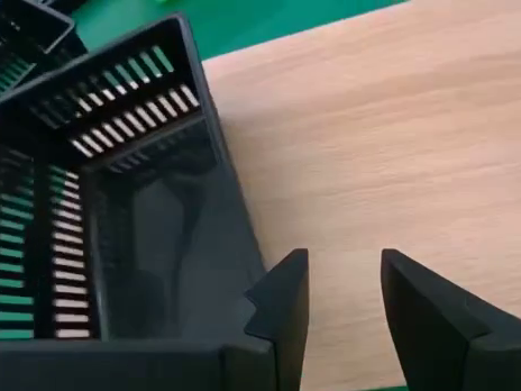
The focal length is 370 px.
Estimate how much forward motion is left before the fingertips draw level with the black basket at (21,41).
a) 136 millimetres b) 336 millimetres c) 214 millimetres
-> a) 136 millimetres
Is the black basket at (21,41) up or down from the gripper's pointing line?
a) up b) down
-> a) up
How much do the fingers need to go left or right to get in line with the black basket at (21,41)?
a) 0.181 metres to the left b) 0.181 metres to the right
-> a) 0.181 metres to the left
